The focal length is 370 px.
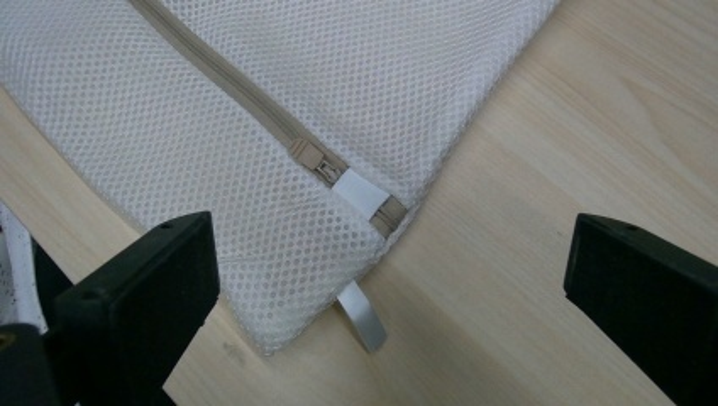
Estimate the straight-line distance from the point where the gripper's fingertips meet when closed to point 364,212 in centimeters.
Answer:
5.7

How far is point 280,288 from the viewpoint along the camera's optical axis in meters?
0.16

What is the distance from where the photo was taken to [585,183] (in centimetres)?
17.7

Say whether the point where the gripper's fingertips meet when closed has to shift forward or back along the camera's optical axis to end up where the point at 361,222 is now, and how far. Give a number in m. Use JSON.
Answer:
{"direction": "forward", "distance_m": 0.054}

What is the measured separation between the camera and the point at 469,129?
0.610 feet

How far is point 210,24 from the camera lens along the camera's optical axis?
7.95 inches

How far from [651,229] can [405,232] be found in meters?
0.12

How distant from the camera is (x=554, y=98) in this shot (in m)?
0.19

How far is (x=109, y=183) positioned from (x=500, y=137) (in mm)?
199

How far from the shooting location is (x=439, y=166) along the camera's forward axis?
0.586 feet

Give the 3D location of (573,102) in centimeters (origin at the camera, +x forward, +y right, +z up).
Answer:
(18.8, 11.0, 5.2)

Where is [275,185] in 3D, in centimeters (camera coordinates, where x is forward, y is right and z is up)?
(17.6, -4.0, 0.8)

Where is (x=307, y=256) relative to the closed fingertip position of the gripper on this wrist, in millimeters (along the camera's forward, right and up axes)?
(53, -32, -17)

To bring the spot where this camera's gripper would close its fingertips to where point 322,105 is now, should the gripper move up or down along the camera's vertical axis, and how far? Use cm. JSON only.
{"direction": "up", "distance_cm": 5.6}

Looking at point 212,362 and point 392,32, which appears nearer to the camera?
point 212,362

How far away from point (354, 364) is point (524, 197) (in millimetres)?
111

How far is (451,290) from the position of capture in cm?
16.7

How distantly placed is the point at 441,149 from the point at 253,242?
99 millimetres

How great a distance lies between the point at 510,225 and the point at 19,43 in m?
0.28

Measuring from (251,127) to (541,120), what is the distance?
0.15 m

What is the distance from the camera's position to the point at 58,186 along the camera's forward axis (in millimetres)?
186

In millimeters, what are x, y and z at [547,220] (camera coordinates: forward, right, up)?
(173, 90, -9)

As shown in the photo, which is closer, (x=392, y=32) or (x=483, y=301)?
(x=483, y=301)

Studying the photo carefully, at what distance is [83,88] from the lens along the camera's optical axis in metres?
0.20
